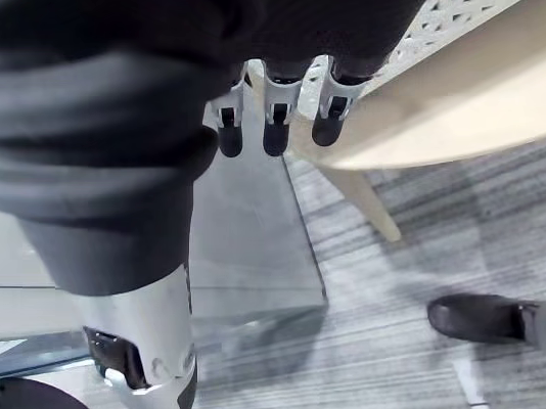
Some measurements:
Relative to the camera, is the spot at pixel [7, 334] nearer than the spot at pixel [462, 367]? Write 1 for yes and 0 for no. 1
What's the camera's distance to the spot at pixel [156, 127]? 4.9 cm
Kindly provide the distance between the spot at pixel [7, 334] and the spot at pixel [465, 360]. 58.4 cm
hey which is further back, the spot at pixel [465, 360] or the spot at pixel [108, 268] the spot at pixel [465, 360]
